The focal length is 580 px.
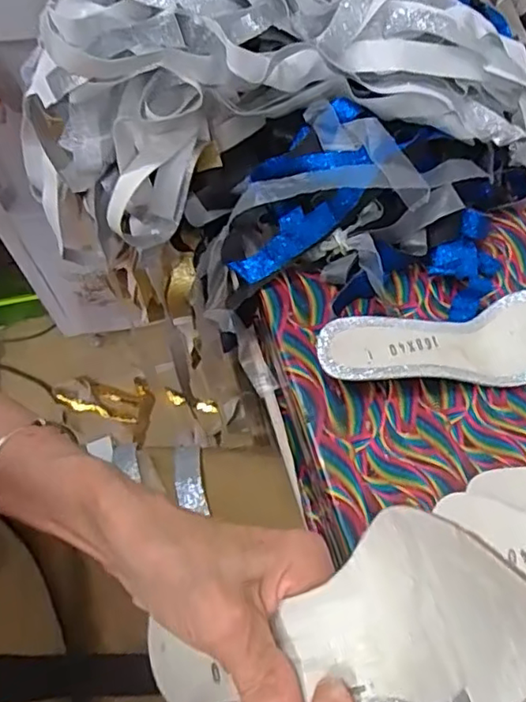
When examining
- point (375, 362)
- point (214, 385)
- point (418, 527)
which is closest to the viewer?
point (418, 527)

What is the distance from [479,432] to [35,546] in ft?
1.154

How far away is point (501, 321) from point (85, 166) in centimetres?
40.4

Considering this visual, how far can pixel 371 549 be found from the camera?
0.241 meters

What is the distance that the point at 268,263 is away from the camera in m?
0.505

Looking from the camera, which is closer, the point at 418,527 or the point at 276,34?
the point at 418,527

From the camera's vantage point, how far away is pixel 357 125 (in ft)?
1.557

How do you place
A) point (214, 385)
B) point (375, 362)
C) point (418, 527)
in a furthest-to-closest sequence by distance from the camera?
point (214, 385)
point (375, 362)
point (418, 527)

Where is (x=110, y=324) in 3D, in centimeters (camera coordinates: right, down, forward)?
(-30.7, -5.9, 122.7)

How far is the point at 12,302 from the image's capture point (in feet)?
4.190

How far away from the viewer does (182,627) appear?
25.6 centimetres

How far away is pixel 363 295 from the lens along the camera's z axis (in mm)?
501

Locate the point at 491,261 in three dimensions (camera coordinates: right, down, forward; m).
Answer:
(0.217, -0.085, 0.519)

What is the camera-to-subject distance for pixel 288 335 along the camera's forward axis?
0.486 meters

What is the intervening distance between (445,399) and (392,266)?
0.436ft

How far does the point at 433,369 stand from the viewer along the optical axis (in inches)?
17.51

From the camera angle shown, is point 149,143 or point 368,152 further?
point 149,143

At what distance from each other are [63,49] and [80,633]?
462 millimetres

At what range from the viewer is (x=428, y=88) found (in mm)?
476

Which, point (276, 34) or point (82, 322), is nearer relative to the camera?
point (276, 34)

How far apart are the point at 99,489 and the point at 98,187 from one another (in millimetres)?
394

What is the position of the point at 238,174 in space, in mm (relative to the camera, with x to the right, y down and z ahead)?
(-21, -165, 529)

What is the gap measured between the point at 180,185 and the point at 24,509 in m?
0.333
